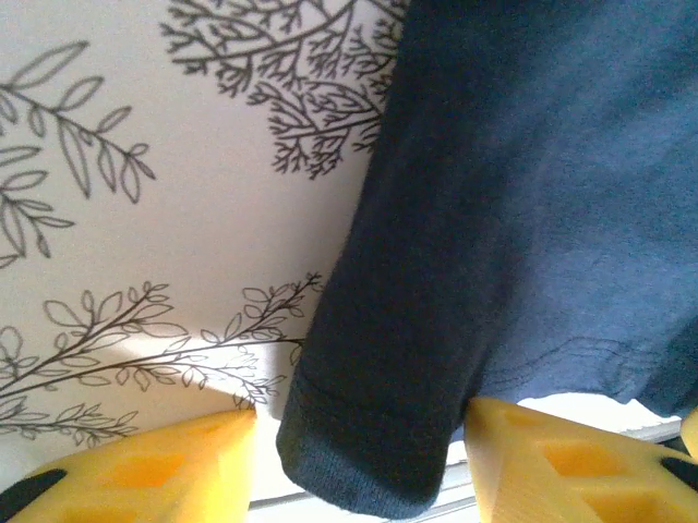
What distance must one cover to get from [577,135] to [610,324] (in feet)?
0.227

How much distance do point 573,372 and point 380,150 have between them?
0.101 m

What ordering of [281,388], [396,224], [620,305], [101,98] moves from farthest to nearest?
[620,305] → [281,388] → [396,224] → [101,98]

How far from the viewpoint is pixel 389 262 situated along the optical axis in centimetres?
7.0

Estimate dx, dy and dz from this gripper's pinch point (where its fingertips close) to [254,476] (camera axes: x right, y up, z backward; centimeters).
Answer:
(-2.5, -1.7, -0.7)

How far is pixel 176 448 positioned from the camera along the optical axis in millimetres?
71

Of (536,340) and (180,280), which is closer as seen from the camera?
(180,280)

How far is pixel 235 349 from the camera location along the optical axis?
0.249 feet

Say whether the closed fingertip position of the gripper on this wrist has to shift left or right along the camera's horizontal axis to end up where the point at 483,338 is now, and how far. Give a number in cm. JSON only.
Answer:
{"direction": "right", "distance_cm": 2.6}

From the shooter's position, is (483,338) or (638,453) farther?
(483,338)

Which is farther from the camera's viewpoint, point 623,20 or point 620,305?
point 620,305

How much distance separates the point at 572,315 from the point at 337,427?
68 millimetres

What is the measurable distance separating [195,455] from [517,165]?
7.0 cm

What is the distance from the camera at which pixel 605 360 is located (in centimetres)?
13.1

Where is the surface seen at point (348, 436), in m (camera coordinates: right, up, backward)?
(-0.001, -0.031, -0.076)

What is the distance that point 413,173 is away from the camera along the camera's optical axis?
0.210 ft

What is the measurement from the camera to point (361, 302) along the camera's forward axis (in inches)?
2.85

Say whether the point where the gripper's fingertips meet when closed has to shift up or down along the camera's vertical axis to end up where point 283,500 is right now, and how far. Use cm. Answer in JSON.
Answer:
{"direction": "down", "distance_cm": 2.9}

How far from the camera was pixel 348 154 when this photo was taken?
0.212 feet

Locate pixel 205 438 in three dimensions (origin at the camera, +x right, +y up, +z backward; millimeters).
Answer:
(-25, -31, -73)

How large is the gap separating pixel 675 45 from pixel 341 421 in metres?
0.084

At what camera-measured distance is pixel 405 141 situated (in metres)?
0.063

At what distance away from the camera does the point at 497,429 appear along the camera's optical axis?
76mm

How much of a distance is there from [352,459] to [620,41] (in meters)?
0.081

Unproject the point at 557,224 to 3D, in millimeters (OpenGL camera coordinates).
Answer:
(40, 7, -83)

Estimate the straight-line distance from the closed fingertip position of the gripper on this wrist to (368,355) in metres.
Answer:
0.025

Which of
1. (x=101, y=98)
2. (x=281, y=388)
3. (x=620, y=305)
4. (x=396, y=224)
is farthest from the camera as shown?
(x=620, y=305)
